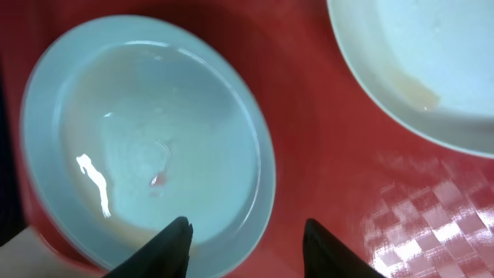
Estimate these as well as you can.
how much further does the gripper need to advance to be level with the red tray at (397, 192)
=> Something like 0.052 m.
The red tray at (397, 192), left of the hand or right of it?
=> Pretty sure it's right.
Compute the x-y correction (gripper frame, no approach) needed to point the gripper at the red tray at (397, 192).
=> Move the gripper 0.092 m to the right and 0.021 m down.
